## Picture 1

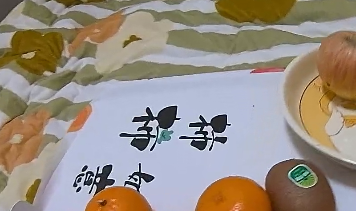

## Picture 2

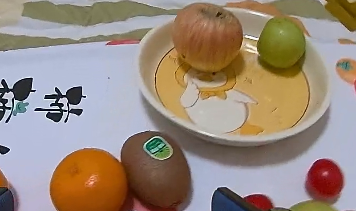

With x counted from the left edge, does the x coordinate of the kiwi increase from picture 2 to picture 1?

Yes.

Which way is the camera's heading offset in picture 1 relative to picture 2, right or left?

Left.

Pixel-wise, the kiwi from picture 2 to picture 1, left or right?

Right.

